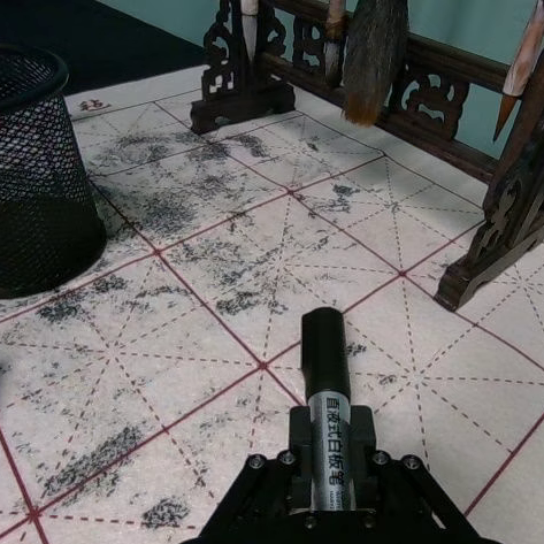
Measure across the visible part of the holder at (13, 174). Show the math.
Real size ~ 12.6 cm
Edges: (25, 47), (25, 296)
Apparent size = 296 - 47 = 249 px
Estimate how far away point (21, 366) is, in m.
0.20
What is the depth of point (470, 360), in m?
0.22
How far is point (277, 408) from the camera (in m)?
0.19
